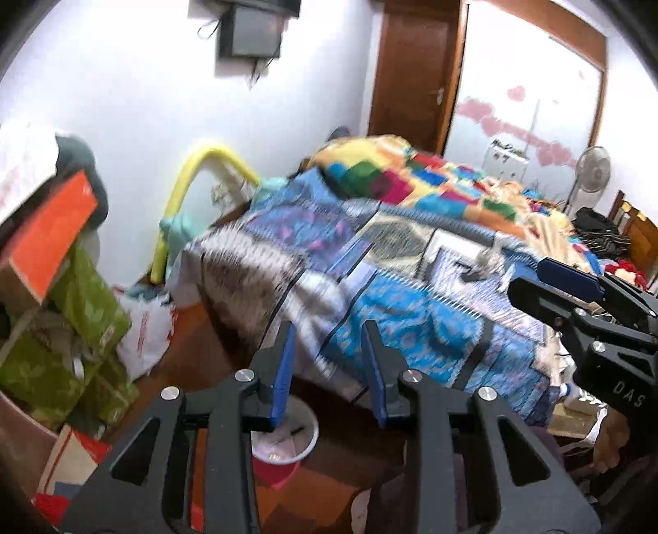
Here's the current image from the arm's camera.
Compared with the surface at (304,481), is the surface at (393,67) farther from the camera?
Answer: Yes.
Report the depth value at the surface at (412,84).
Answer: 214.0 cm.
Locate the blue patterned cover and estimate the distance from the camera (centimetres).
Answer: (411,288), 46.9 cm
